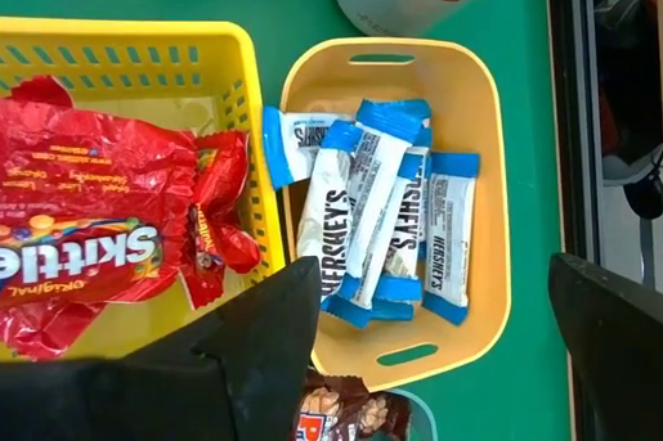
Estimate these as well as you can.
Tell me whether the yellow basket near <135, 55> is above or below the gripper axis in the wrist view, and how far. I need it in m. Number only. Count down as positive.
-0.055

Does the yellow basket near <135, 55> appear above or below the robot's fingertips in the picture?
above

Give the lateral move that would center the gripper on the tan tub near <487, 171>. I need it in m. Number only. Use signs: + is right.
0.038

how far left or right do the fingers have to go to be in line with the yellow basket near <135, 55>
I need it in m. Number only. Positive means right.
-0.108

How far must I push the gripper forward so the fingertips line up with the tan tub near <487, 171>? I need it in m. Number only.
0.113

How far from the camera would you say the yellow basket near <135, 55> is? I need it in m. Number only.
0.158

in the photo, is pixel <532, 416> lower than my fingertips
yes

